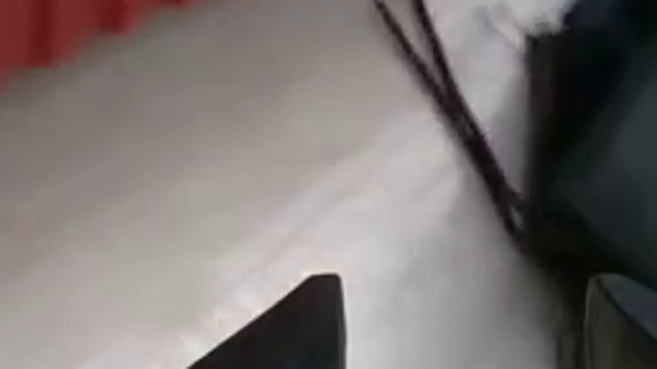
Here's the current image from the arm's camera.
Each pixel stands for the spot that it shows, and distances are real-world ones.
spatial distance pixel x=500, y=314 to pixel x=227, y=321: 4.3 inches
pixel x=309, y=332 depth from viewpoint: 3.4 inches
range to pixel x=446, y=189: 13.8 inches
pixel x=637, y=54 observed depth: 12.2 inches
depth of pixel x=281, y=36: 14.5 inches
